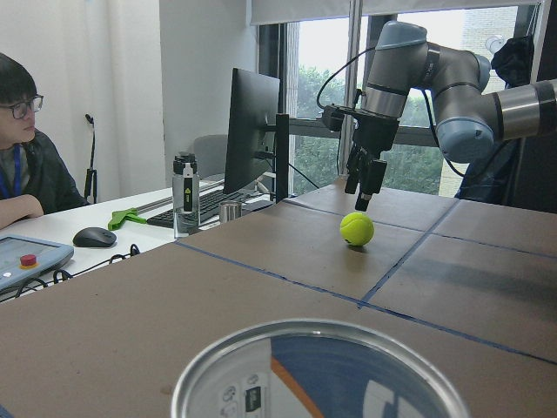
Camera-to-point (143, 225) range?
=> The camera is 1.196 metres from point (143, 225).
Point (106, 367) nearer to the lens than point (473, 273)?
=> Yep.
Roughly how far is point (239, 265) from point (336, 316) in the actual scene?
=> Best guess: 0.219 metres.
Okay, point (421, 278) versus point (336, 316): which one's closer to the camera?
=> Pretty sure it's point (336, 316).
